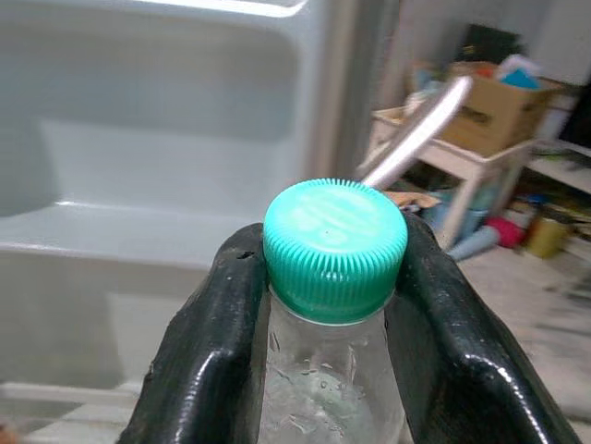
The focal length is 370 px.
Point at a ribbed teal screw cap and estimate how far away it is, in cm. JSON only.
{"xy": [335, 236], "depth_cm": 7.5}
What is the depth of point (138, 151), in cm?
34.0
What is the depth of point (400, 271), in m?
0.08
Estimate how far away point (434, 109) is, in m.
0.40
